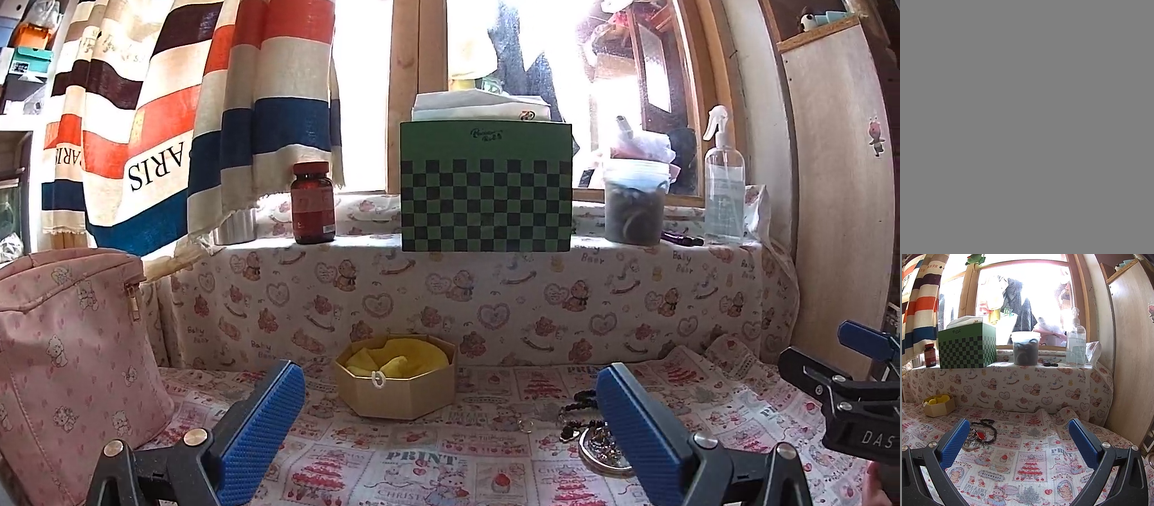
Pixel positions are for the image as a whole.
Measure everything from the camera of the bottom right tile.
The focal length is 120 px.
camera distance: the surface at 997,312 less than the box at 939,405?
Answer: No.
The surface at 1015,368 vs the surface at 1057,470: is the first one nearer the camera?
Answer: No.
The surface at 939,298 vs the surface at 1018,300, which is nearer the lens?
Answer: The surface at 939,298.
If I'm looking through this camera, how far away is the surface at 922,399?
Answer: ~39.1 centimetres.
